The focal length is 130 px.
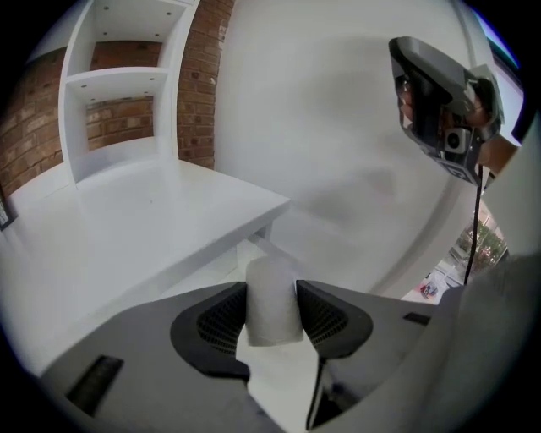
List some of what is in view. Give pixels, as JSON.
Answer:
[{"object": "white counter", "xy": [128, 244]}]

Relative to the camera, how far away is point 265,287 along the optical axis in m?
0.090

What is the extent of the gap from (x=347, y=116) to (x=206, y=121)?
697 millimetres

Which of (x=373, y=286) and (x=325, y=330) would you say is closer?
(x=325, y=330)

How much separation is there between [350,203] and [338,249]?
192 millimetres

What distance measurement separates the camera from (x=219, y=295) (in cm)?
6.8

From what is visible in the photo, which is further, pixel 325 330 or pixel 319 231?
pixel 319 231

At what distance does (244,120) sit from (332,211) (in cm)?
54.7

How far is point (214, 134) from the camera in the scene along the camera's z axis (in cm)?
65.5

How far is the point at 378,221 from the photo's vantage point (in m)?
0.335

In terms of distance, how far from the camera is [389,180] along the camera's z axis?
28.4 centimetres

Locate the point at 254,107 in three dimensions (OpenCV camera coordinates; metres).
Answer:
(-0.073, -0.461, 0.447)

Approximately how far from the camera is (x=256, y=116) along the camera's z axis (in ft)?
1.511

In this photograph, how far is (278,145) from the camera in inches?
18.05

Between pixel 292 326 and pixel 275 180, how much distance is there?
50.3 centimetres

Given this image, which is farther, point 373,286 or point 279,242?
point 279,242

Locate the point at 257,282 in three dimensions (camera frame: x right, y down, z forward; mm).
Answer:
(-12, 53, 95)

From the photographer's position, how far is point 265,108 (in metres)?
0.424
